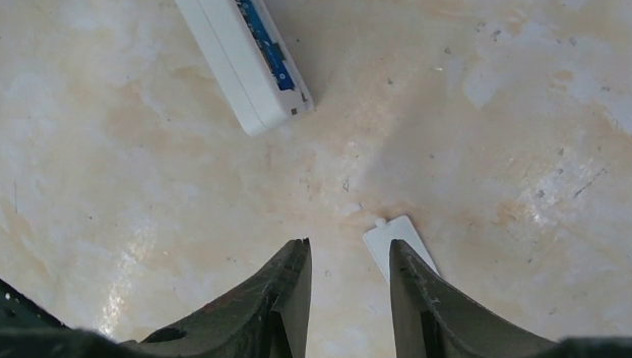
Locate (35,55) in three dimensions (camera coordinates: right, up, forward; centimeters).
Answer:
(-14.0, 6.2, 23.5)

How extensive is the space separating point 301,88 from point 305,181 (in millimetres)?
43

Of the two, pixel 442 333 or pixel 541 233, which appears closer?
pixel 442 333

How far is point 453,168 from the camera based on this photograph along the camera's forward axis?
0.602 ft

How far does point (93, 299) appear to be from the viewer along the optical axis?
26.6 centimetres

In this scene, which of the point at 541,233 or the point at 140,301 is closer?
the point at 541,233

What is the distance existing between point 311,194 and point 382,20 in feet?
0.271

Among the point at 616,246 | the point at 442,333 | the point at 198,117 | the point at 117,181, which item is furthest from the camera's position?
the point at 117,181

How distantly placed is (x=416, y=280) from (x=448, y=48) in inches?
4.29

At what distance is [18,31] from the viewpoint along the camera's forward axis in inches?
9.20

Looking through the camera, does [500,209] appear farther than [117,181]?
No

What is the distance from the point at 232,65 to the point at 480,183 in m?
0.110

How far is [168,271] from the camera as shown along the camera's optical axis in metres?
0.244

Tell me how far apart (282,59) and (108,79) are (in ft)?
0.318

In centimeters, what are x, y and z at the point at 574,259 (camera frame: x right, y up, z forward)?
(11.1, -3.5, 17.7)

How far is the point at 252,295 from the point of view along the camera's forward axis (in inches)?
3.76

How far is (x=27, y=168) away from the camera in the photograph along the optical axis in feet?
0.838

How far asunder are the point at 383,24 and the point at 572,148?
3.59 inches

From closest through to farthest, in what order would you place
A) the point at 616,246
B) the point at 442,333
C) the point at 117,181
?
the point at 442,333 < the point at 616,246 < the point at 117,181

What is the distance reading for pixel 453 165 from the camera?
183 millimetres

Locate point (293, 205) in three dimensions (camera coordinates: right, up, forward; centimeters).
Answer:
(-1.0, -1.3, 21.1)

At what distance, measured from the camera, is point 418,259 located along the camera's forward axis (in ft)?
0.392

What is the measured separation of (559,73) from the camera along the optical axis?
16.2 centimetres
